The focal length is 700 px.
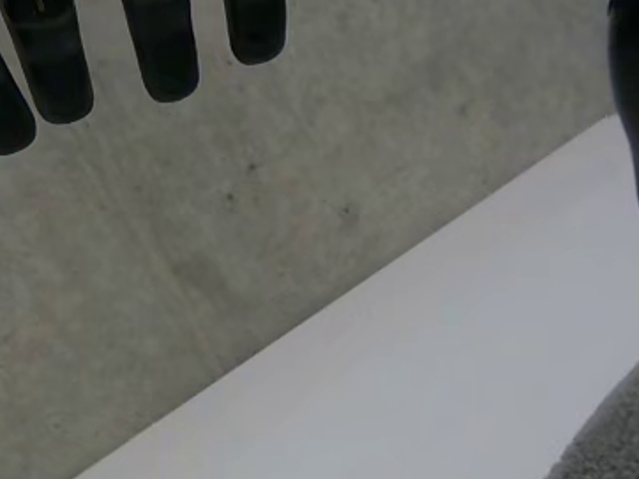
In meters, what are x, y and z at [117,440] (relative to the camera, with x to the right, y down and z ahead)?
(-0.192, 0.191, 0.633)

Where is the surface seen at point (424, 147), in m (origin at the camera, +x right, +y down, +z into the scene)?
(0.119, -0.104, 0.821)

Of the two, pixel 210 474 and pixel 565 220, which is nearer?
pixel 210 474

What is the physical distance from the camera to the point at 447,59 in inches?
33.16

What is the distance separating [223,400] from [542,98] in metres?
0.571

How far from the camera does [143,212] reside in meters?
0.659

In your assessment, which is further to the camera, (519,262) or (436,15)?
(436,15)

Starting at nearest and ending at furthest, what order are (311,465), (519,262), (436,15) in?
1. (311,465)
2. (519,262)
3. (436,15)

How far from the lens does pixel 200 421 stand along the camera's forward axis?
59.5cm

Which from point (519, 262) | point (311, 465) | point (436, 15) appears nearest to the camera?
point (311, 465)

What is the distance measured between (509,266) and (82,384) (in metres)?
0.398

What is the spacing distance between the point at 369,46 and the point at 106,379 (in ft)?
1.491

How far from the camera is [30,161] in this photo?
61.1 centimetres

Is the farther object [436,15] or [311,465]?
[436,15]

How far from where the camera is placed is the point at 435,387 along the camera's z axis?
1.507 ft

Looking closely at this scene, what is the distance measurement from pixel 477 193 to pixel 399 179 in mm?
113

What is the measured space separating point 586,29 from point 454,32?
0.221 meters

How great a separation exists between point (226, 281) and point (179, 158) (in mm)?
131

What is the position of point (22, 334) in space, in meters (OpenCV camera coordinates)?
(-0.267, 0.085, 0.599)

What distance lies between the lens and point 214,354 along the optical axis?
68.6 centimetres

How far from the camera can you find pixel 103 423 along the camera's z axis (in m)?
0.629

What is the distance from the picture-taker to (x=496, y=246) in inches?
26.29

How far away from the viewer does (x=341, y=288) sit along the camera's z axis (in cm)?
75.9
